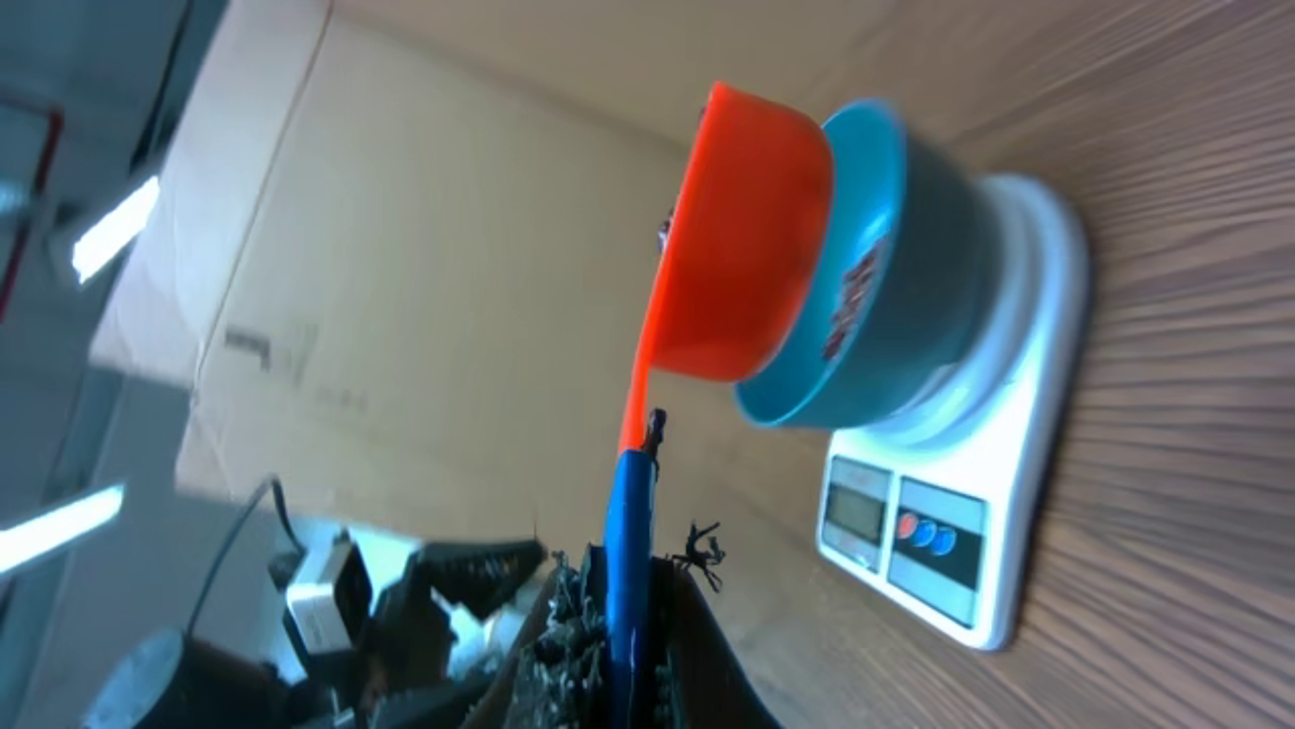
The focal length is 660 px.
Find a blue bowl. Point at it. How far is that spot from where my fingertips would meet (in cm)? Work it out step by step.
Where the fingertips would meet: at (641, 603), depth ≈ 9.5 cm
Blue bowl: at (905, 201), depth ≈ 25.6 cm
Forward = object depth - fingertip depth = 25.6 - 9.5 = 16.1 cm
Right of the fingertips ≈ 10.3 cm
Down from the fingertips ≈ -9.7 cm
Total distance = √(forward² + right² + down²) = √(16.1² + 10.3² + (-9.7)²) = 21.4 cm
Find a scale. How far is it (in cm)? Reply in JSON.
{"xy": [933, 474], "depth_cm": 31.5}
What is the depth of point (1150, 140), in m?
0.279
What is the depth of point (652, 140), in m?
1.063
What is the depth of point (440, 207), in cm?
103.7
